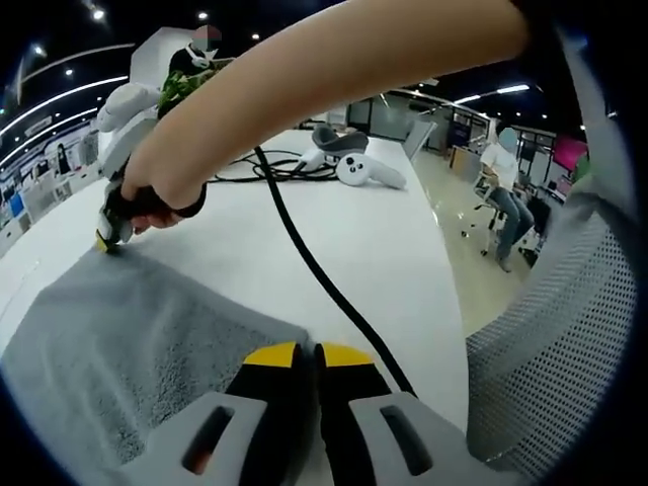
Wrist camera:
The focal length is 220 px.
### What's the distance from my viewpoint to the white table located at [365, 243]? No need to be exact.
roughly 232 mm

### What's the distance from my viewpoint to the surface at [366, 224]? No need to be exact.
roughly 268 mm

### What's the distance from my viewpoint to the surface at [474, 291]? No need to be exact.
roughly 1476 mm

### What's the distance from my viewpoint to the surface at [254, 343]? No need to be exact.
roughly 126 mm

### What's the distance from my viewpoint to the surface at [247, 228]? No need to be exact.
roughly 242 mm

